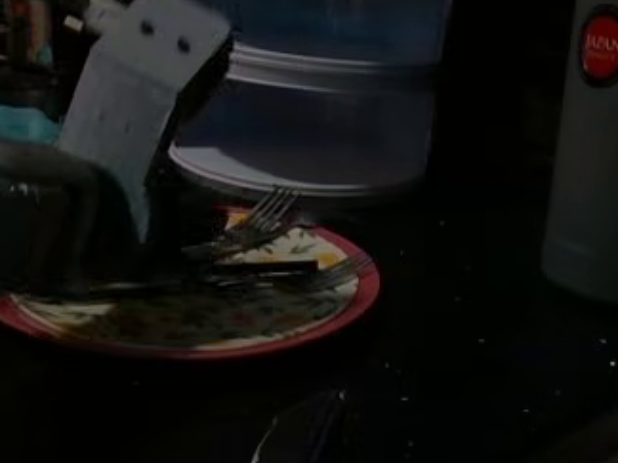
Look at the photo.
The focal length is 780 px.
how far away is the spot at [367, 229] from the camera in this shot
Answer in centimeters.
56.8
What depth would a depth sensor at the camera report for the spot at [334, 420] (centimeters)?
9.9
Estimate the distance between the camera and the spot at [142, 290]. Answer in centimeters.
42.6
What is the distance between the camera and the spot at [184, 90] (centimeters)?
34.6
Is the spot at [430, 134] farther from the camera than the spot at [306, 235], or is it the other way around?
spot at [430, 134]
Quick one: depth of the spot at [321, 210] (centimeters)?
59.1
